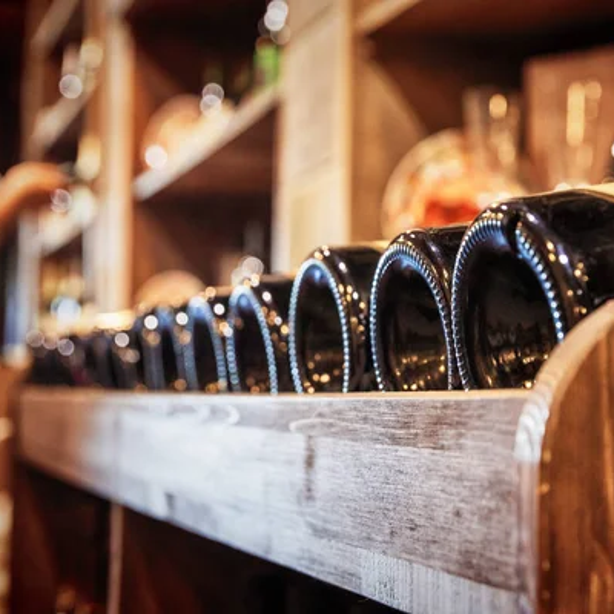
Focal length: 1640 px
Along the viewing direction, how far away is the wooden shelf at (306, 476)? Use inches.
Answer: 58.9 in
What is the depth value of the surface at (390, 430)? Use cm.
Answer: 137.1 cm
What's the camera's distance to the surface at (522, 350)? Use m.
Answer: 1.427 m
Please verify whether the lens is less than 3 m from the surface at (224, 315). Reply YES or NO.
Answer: YES
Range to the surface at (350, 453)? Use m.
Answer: 1.423 m
